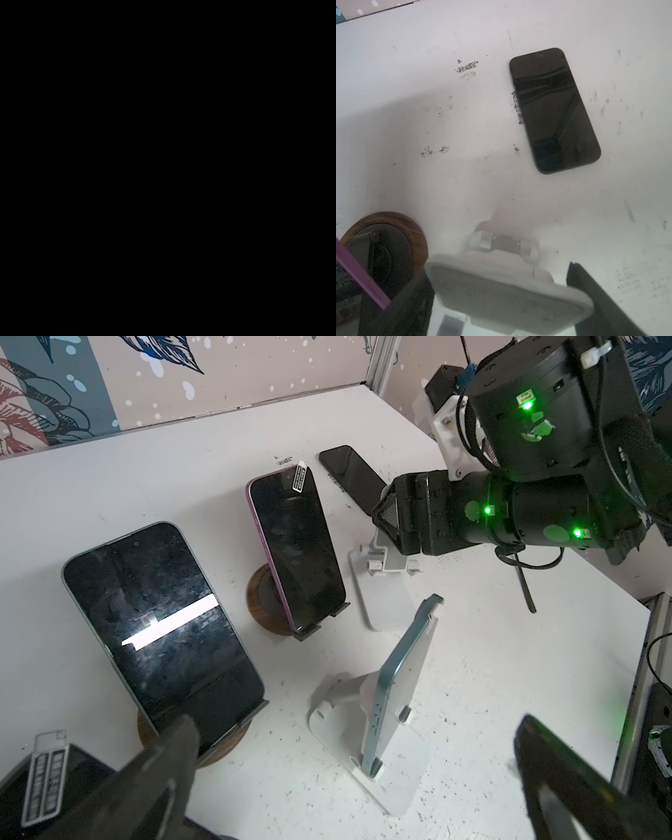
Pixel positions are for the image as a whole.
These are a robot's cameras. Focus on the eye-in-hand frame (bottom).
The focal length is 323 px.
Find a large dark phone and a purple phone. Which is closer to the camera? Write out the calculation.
Large dark phone: pixel (160, 624), depth: about 21.7 cm
Purple phone: pixel (293, 548), depth: about 30.7 cm
Compare the depths: 21.7 < 30.7
Answer: large dark phone
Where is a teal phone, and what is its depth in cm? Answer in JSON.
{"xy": [398, 678], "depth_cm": 17.9}
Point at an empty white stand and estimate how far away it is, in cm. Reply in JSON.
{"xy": [381, 603], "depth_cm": 40.3}
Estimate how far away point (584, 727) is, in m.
0.373
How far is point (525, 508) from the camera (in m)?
0.217
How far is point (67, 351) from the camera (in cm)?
40.2
